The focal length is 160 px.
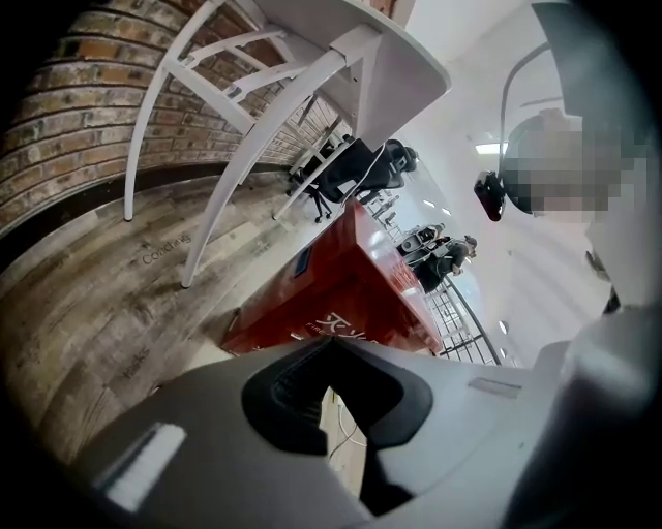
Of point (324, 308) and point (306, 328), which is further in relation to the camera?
point (306, 328)

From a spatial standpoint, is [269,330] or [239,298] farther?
[239,298]

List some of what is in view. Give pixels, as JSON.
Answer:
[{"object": "brick wall", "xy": [72, 125]}]

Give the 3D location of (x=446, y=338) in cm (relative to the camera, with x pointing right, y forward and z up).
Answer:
(227.1, 246.4, -149.2)

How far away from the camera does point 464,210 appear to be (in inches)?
129.31

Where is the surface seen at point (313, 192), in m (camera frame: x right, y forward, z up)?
(-0.176, 1.600, 0.757)

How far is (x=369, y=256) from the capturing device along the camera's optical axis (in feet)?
0.552

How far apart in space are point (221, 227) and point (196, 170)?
0.376 m

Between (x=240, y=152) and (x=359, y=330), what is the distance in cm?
34.7

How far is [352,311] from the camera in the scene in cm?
22.7

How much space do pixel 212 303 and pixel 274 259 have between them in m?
0.408

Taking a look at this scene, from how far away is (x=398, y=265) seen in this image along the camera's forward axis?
0.278 m

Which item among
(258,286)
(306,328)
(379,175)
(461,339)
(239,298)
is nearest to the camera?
(306,328)

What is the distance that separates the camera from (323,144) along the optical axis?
2.402 feet

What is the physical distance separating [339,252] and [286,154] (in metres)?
1.693

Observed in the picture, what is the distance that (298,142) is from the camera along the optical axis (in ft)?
4.364

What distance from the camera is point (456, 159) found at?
2590 millimetres

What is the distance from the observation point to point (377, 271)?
0.569 ft
